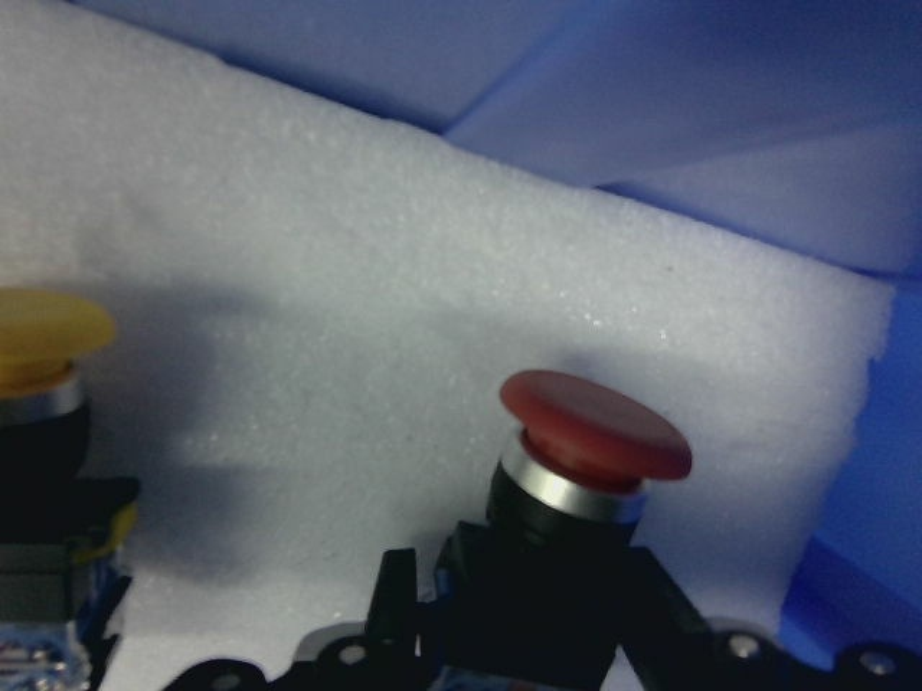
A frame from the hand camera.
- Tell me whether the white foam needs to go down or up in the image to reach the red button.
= down
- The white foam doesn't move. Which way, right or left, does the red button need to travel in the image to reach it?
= left
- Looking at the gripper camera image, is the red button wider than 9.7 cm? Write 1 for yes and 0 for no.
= 0
